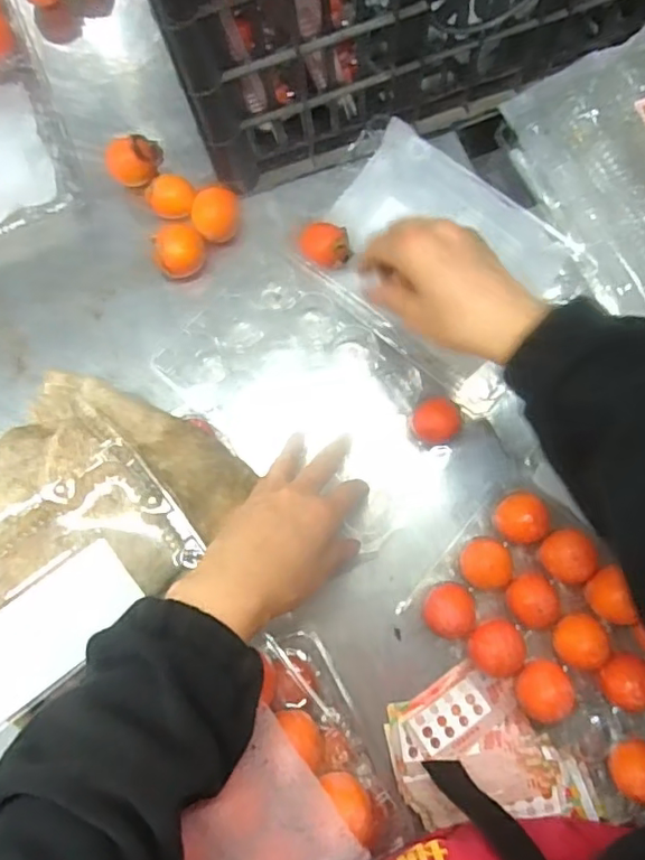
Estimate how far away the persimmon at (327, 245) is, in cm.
56.4
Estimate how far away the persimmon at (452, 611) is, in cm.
51.2
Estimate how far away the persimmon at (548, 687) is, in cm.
49.3
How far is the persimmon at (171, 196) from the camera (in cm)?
58.6
